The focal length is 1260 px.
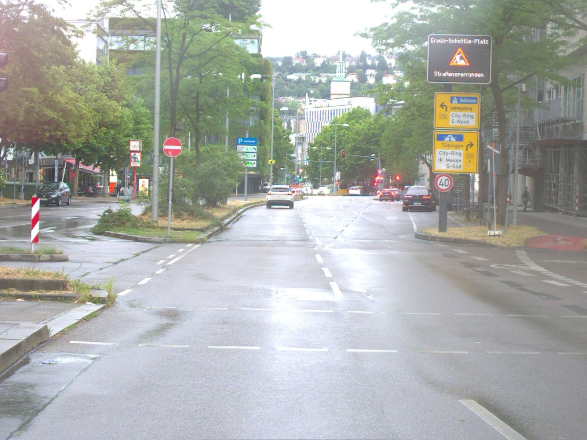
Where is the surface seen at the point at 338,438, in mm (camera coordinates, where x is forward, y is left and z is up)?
(8051, -288, -1392)

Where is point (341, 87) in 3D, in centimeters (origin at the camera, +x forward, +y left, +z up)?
(4188, -158, 439)

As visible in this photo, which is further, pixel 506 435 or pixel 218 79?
pixel 218 79

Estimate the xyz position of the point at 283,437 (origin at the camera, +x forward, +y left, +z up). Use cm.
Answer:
(795, 6, -137)

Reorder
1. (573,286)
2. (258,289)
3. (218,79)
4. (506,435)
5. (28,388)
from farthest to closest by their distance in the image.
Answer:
(218,79) → (573,286) → (258,289) → (28,388) → (506,435)

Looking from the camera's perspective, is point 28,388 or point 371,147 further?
point 371,147

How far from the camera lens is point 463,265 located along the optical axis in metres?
28.3

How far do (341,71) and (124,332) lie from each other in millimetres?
28737

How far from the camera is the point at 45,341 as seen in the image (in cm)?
1203

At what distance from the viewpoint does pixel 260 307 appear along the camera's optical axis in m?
17.0

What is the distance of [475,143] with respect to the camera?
41656 mm

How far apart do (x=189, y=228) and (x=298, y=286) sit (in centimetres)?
2171

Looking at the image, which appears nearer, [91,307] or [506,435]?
[506,435]

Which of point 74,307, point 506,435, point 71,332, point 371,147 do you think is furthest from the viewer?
point 371,147

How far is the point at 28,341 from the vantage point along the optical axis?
11.5 metres

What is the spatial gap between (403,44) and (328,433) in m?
37.1

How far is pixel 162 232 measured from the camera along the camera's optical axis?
3933 cm

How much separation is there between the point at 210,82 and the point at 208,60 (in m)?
4.64

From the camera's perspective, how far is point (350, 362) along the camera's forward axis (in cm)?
1191

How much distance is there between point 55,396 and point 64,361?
4.95ft

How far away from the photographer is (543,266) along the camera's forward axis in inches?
1134

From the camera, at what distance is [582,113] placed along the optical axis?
7233 centimetres

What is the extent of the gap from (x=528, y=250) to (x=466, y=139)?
7.93 m
